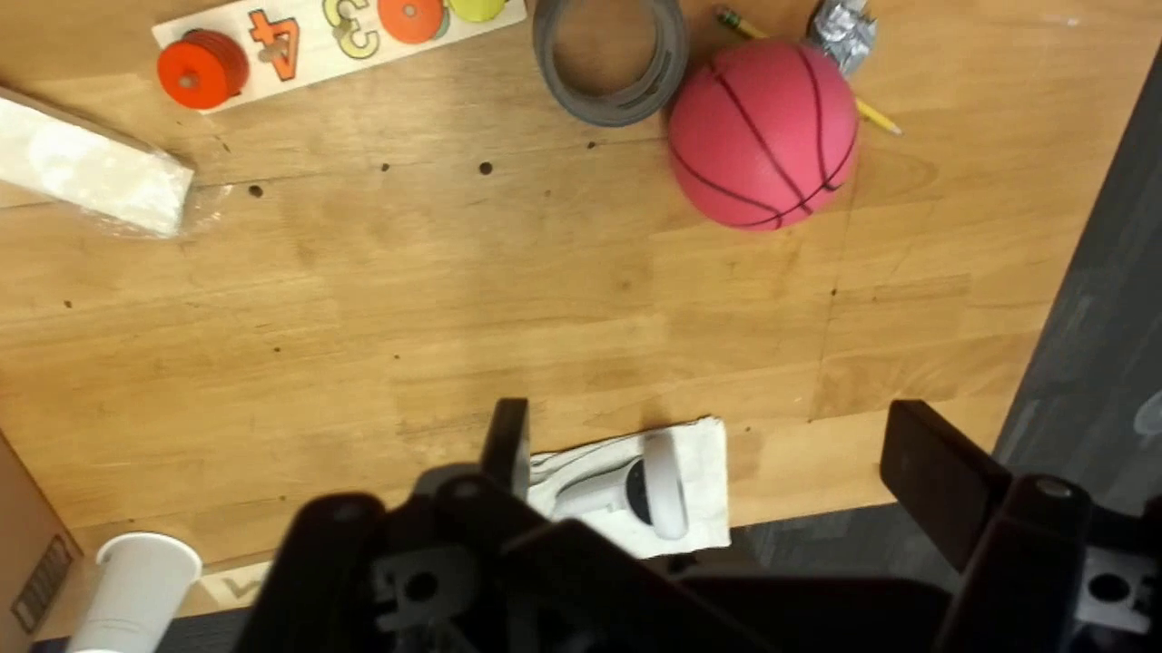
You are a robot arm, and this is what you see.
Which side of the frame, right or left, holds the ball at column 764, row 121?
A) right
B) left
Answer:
A
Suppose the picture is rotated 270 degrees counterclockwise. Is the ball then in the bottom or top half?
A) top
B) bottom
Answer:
B
